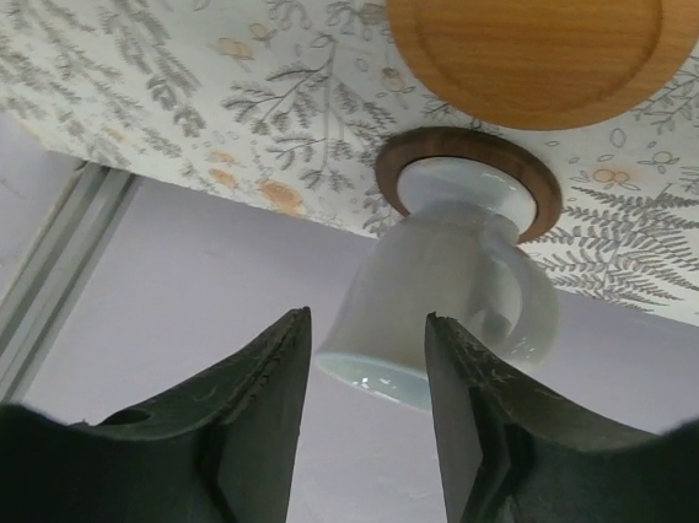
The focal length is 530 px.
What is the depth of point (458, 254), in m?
0.203
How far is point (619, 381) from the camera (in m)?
0.346
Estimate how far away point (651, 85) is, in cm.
16.0
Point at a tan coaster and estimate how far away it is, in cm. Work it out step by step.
Pixel: (544, 42)
Endpoints: (398, 45), (693, 45)
Apparent size = 693 - 398 = 295 px
Real size ~ 8.7 cm
Depth = focal length * real size / apparent size = 530 * 8.7 / 295 = 15.6 cm
